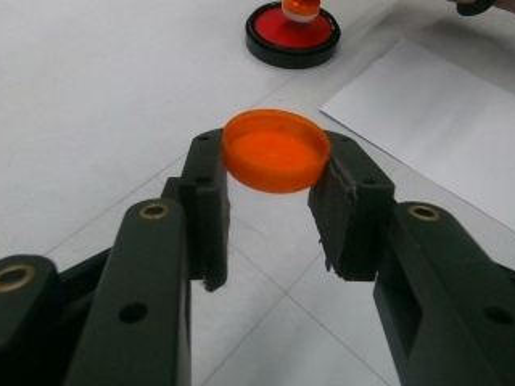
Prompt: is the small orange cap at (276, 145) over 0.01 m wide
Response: Yes.

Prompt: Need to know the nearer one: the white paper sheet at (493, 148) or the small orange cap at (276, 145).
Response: The small orange cap.

